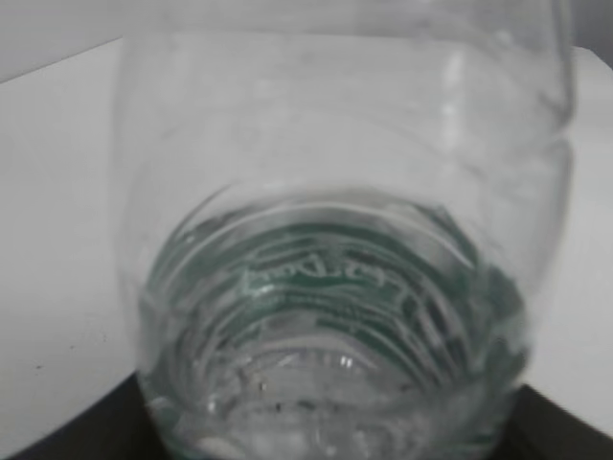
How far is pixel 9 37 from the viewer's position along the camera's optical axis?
0.45 meters

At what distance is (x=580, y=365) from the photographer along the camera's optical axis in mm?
180

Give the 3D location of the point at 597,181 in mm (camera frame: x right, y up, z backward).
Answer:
(184, 21, -301)

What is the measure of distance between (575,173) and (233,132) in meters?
0.24

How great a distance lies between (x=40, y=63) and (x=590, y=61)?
59.7cm

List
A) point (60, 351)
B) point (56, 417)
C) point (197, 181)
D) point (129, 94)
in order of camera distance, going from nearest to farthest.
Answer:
point (56, 417), point (60, 351), point (197, 181), point (129, 94)

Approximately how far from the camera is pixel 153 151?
332 mm

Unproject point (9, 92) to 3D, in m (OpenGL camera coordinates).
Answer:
(-0.269, 0.110, -0.430)

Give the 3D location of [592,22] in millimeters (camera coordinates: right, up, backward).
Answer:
(350, 235, -582)

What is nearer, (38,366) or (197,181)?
(38,366)

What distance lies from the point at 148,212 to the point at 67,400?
0.13 m

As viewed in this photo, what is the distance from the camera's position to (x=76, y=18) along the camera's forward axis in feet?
1.74

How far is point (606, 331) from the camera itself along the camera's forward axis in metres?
0.20

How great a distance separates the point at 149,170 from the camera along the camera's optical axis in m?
0.31

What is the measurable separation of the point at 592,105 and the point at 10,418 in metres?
0.47

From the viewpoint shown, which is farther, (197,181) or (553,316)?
(197,181)

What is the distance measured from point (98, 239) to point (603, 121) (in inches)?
15.31

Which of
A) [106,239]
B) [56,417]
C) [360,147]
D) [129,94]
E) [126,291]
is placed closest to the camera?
[56,417]

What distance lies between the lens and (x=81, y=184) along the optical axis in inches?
11.49

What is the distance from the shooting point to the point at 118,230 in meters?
0.26

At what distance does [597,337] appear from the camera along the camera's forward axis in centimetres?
19.2

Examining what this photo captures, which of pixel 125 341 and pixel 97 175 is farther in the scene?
pixel 97 175

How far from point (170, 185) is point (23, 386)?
0.15 meters
